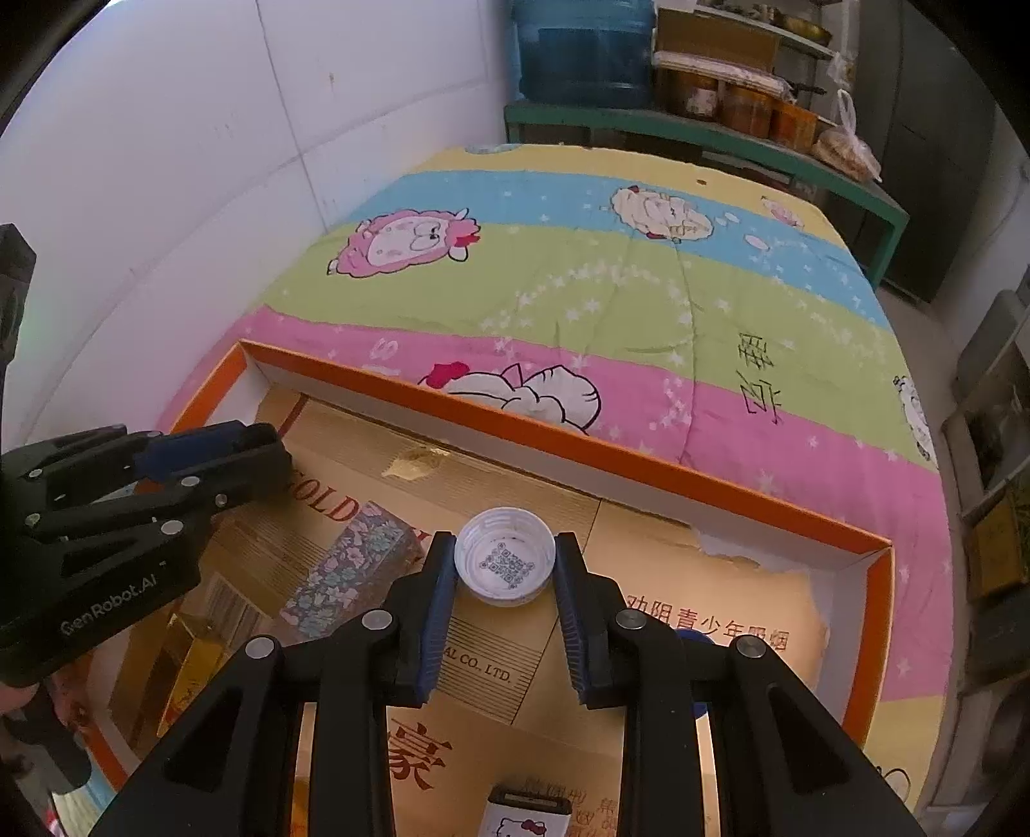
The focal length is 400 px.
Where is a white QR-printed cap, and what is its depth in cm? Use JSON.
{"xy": [506, 547], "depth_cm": 12.4}
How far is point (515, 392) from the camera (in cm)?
17.2
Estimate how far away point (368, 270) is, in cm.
24.8
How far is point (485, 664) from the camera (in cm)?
11.2
